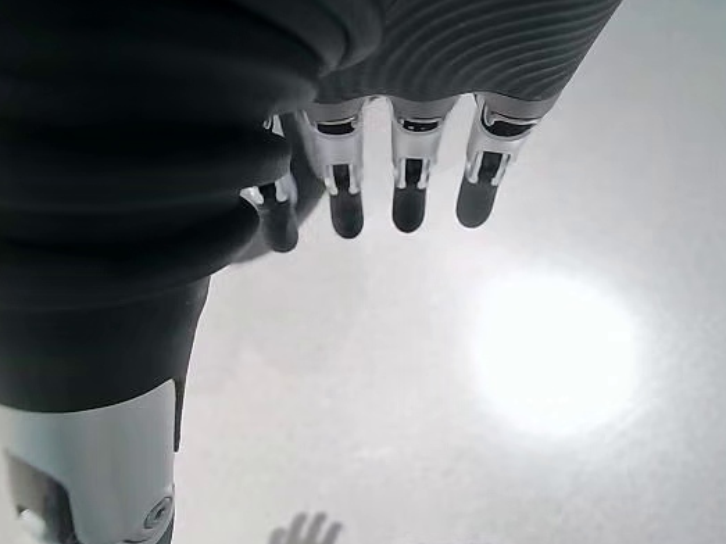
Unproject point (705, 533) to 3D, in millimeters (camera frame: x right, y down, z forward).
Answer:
(404, 308, 465)

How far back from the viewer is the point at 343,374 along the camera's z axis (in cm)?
62.6

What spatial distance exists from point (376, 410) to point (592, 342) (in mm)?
313

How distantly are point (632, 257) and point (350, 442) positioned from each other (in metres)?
0.482

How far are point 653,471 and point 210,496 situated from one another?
1.951 feet

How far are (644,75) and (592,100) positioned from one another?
0.099 metres

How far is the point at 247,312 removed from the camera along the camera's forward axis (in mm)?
694

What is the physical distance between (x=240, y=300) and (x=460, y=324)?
0.358 metres

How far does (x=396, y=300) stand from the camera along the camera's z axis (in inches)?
25.45

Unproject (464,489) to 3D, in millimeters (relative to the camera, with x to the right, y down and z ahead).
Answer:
(132, 285, 534)

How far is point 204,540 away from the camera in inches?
23.10

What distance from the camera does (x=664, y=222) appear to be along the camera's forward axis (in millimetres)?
603

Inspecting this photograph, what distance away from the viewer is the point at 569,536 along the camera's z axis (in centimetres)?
49.0

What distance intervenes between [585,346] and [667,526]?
0.744ft

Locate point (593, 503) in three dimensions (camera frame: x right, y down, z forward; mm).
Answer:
(283, 285, 496)

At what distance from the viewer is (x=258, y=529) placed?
57.7 cm

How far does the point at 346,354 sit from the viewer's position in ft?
2.083

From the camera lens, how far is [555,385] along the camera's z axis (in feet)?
1.815
